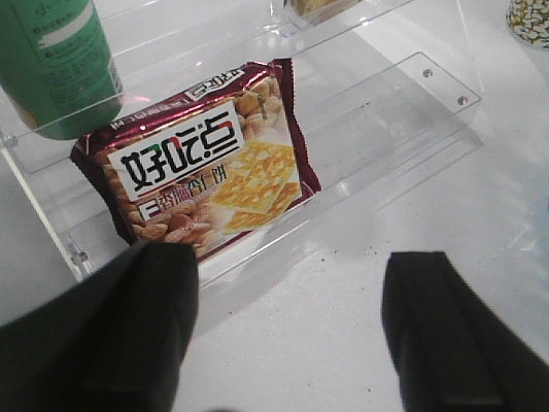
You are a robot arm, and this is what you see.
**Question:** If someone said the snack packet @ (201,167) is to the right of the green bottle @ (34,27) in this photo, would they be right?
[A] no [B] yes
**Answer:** B

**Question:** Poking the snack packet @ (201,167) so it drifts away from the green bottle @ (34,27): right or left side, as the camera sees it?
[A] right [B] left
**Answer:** B

